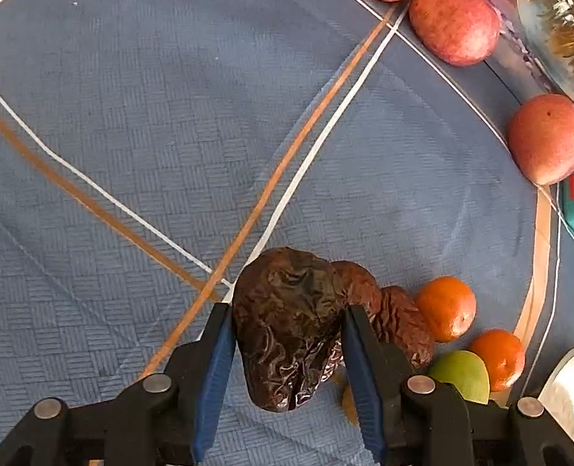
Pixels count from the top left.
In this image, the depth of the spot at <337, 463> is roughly 6.3 in.
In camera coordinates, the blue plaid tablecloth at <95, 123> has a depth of 5.7 in.
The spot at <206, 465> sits 5.3 in from the camera.
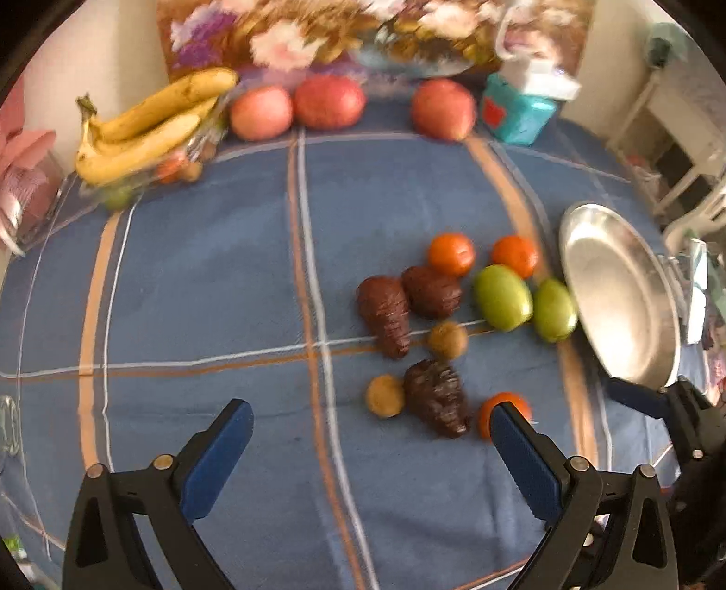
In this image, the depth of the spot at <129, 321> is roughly 7.2 in.
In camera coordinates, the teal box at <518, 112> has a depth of 10.2 in.
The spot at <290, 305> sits 7.8 in from the camera.
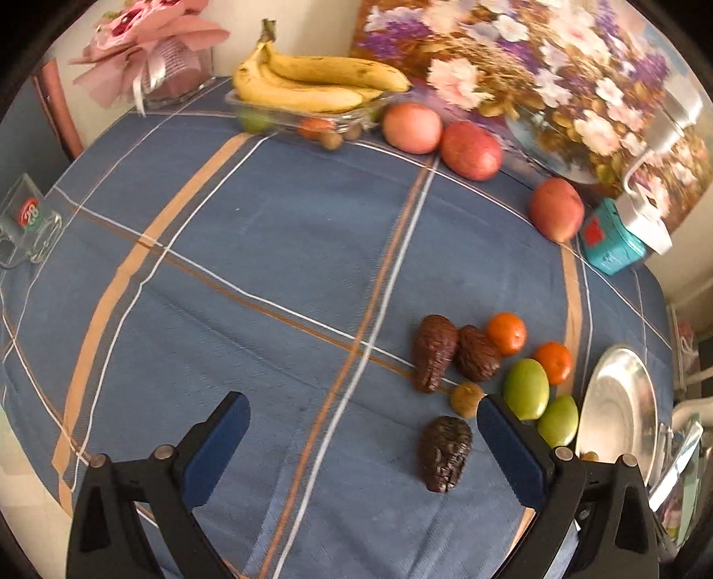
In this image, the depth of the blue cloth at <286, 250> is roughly 8.5 in.
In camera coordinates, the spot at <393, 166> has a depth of 10.7 in.
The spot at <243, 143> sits 10.2 in from the camera.
